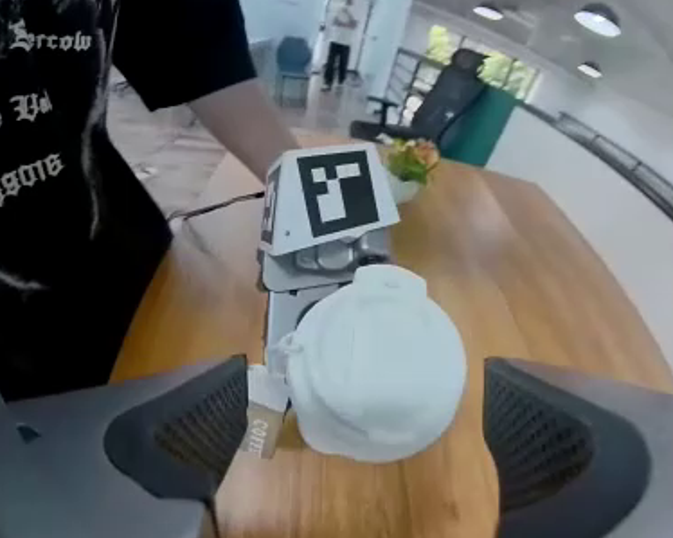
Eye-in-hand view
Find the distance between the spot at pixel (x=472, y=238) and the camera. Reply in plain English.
Close to 20.3 inches.
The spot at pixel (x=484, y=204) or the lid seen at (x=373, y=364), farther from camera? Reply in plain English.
I think the spot at pixel (x=484, y=204).
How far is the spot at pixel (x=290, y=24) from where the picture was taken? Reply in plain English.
Close to 100.8 inches.
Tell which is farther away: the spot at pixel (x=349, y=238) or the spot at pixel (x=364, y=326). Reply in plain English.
The spot at pixel (x=349, y=238), by depth.
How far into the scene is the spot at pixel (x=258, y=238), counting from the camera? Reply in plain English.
Roughly 16.0 inches.
